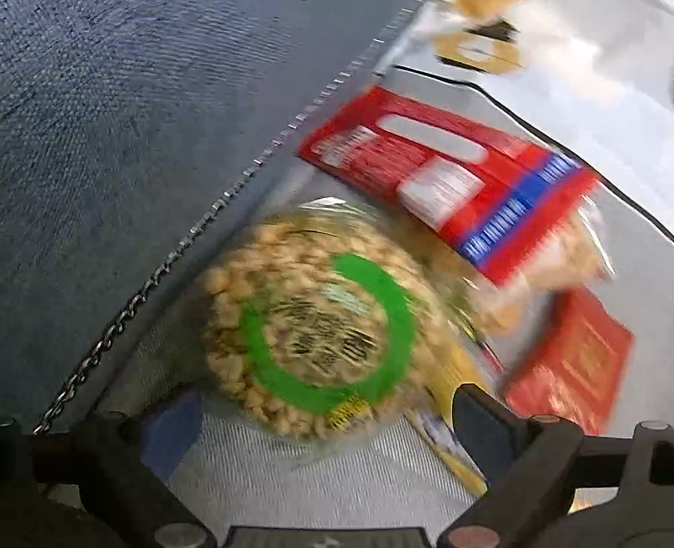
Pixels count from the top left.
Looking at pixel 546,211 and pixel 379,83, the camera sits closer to pixel 546,211.
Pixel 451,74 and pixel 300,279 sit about eight inches from each other.
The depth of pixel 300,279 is six inches.
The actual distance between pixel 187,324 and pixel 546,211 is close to five inches.
